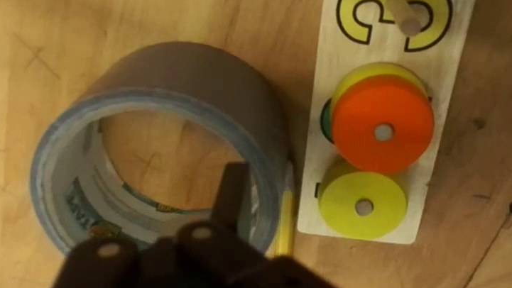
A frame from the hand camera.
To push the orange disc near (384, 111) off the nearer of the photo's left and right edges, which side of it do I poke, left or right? left
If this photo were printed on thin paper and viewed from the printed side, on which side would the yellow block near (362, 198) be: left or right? right
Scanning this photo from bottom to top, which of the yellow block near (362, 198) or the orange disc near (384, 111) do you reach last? the orange disc
